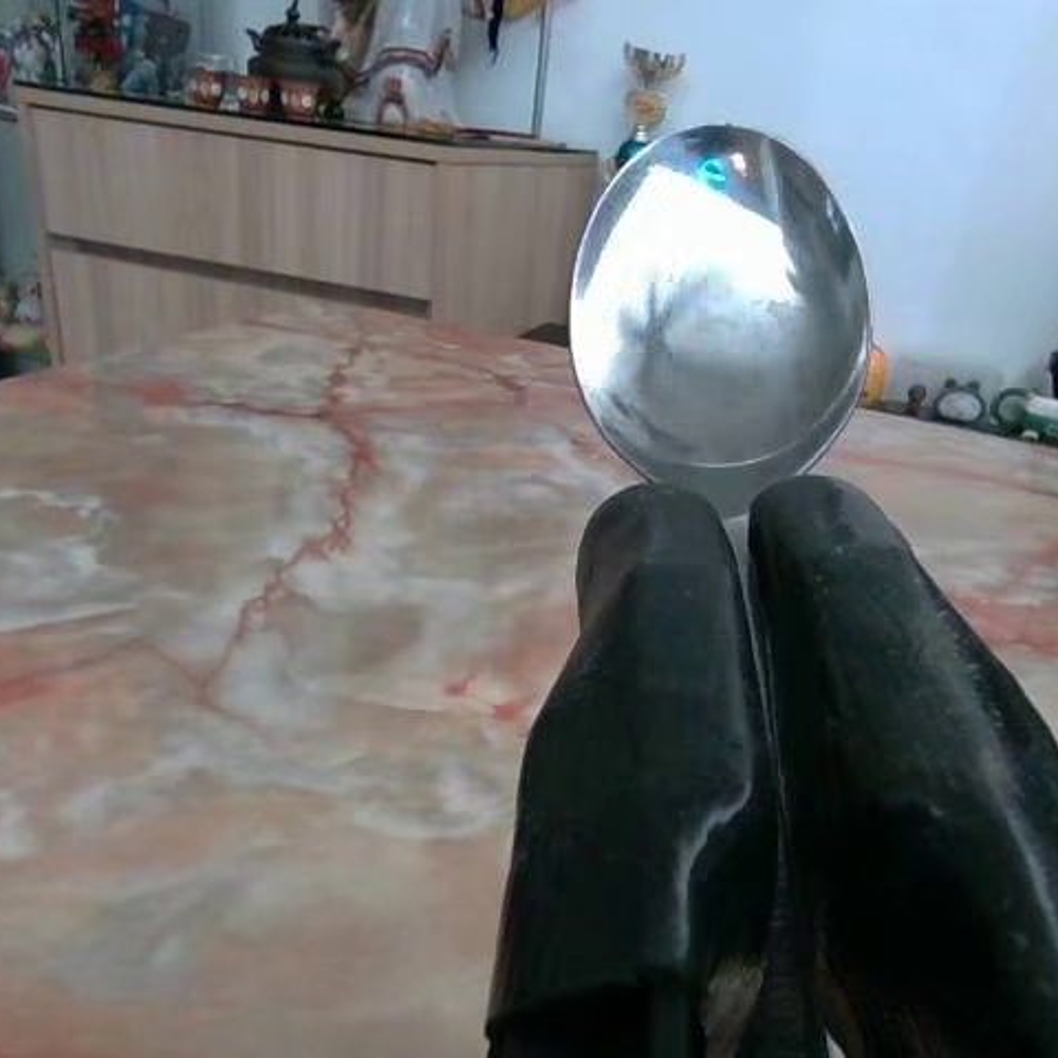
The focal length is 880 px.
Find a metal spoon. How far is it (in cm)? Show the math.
Position in the image: (721, 314)
Edges: (582, 244), (860, 383)
Span in pixels = sqrt((860 - 582)**2 + (383 - 244)**2) = 311 px
Actual span ~ 4.1 cm
Depth = focal length * actual span / span in pixels = 880 * 4.1 / 311 = 11.6 cm
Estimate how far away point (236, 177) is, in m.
1.045
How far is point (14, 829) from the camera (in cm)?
25.6
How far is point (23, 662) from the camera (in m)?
0.327
